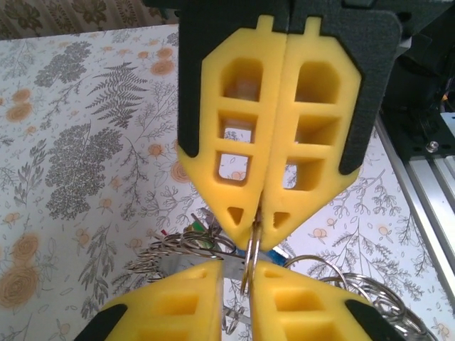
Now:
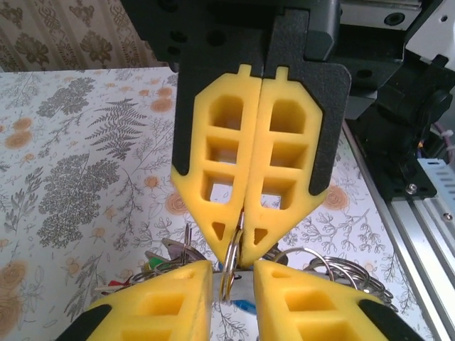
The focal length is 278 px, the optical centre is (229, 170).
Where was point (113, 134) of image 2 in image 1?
[113, 101]
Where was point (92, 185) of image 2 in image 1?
[95, 156]
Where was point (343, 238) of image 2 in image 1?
[356, 201]
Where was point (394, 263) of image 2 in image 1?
[410, 225]
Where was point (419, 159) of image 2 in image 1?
[442, 113]
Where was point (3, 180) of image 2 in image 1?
[9, 154]
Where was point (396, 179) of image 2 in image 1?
[415, 136]
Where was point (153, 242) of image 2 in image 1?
[160, 211]
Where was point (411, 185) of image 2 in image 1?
[433, 143]
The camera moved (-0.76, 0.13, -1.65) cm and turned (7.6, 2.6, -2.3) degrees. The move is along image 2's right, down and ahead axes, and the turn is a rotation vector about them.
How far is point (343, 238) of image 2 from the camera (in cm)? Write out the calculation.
Match in image 1: (356, 201)
Lens distortion: small
Without the rotation = (356, 201) rotated by (-7.6, -2.6, 2.3) degrees = (342, 243)
Parallax in y = 243 - 238 = 5 px, too small to triangulate
Estimated depth ≈ 33.1 cm
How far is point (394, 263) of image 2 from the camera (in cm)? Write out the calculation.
Match in image 1: (410, 225)
Lens distortion: small
Without the rotation = (410, 225) rotated by (-7.6, -2.6, 2.3) degrees = (396, 270)
Parallax in y = 270 - 263 = 7 px, too small to triangulate
Estimated depth ≈ 31.0 cm
